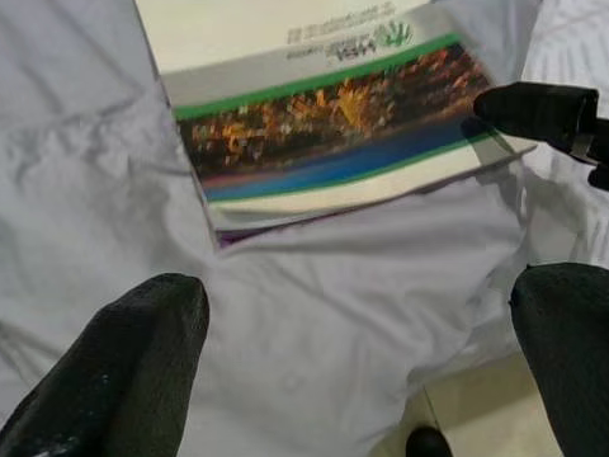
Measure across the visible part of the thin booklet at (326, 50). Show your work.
True size ~ 20.1 cm
Endpoints: (170, 101), (444, 12)
Apparent size = sqrt((444 - 170)**2 + (101 - 12)**2) = 288 px
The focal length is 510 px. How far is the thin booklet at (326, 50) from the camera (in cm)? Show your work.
Distance from the camera = focal length * true size / apparent size = 510 * 20.1 / 288 = 35.6 cm
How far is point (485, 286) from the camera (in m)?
0.306
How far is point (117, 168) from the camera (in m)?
0.276
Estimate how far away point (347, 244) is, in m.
0.292
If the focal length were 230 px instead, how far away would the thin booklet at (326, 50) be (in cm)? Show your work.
Distance from the camera = focal length * true size / apparent size = 230 * 20.1 / 288 = 16.1 cm
